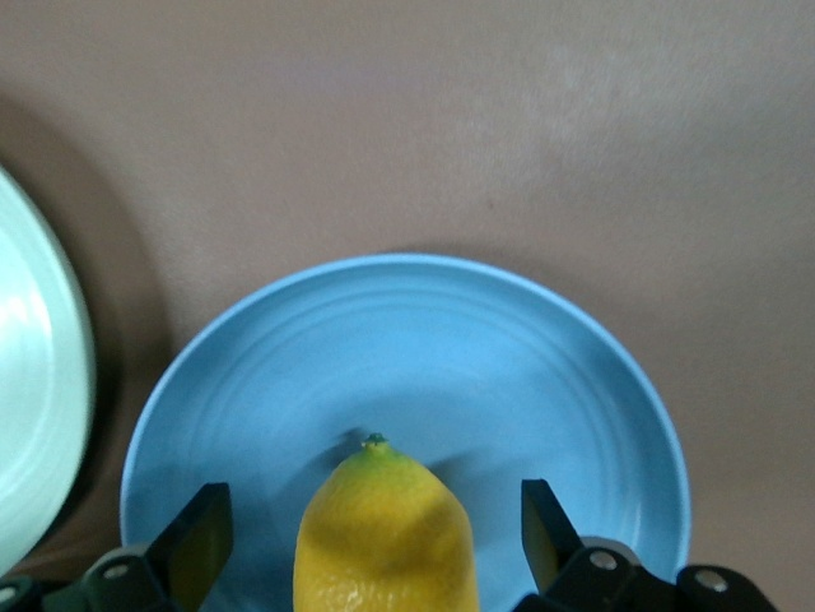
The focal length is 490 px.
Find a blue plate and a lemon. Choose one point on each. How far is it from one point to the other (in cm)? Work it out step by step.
Blue plate: pixel (408, 344), depth ≈ 17.4 cm
Lemon: pixel (381, 534), depth ≈ 14.1 cm
Difference across the image ≈ 5.3 cm
Depth difference = 17.4 - 14.1 = 3.3 cm
Distance = √(difference across the image² + depth difference²) = √(5.3² + 3.3²) = 6.2 cm
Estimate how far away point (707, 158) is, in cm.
17.4
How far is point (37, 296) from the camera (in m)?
0.166
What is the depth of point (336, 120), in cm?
17.2
